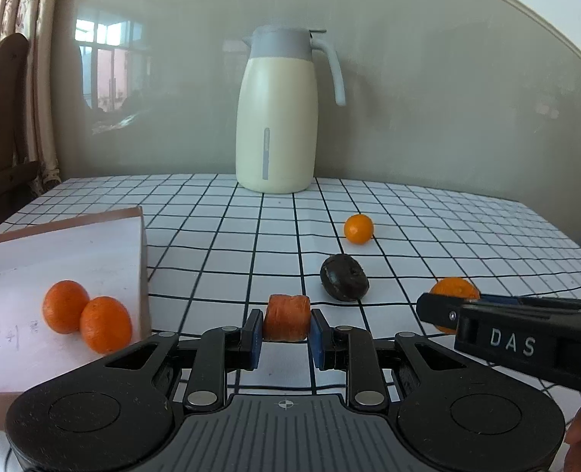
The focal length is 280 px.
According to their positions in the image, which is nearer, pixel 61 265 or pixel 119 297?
pixel 119 297

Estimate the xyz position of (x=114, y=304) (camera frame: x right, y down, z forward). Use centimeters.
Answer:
(-11.8, 4.5, 16.2)

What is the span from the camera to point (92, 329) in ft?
0.468

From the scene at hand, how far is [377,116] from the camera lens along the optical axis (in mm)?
525

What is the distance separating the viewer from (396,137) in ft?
1.785

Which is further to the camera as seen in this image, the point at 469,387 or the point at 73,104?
the point at 73,104

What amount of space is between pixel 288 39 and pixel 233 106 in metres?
0.198

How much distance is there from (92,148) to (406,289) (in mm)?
681

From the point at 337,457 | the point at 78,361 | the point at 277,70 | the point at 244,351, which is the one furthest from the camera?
the point at 277,70

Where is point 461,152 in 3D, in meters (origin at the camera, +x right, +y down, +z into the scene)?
(0.395, -0.196, 0.556)

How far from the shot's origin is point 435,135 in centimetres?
54.0

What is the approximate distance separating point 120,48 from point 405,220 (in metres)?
0.653

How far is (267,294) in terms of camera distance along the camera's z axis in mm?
238

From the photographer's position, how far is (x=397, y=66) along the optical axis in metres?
0.476

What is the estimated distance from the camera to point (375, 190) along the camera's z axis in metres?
0.506

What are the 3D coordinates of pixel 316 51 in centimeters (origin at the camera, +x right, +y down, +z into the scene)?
(5.1, -34.8, 45.5)

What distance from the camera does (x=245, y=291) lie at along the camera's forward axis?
0.784 ft

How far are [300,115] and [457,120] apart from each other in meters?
0.384

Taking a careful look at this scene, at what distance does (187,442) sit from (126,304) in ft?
0.647

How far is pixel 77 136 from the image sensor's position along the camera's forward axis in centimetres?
50.6

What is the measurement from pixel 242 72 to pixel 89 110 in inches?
14.37

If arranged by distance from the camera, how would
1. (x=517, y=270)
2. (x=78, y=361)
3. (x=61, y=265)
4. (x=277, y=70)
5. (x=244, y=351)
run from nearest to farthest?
(x=244, y=351), (x=78, y=361), (x=61, y=265), (x=517, y=270), (x=277, y=70)

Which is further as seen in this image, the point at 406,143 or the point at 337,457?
the point at 406,143
